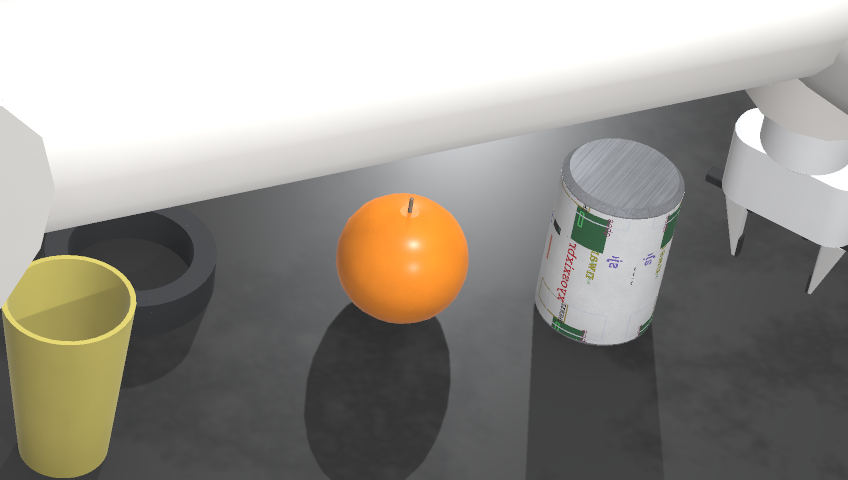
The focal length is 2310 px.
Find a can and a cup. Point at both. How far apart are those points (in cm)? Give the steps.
Can: pixel (608, 241), depth ≈ 135.4 cm
Cup: pixel (67, 373), depth ≈ 121.1 cm
Difference in the image plane ≈ 30.4 cm
Depth difference = 135.4 - 121.1 = 14.3 cm
Straight-line distance = sqrt(difference in the image plane^2 + depth difference^2) = sqrt(30.4^2 + 14.3^2) = 33.6 cm
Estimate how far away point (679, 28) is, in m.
0.992
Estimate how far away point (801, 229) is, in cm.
124.3
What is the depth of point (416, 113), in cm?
89.3
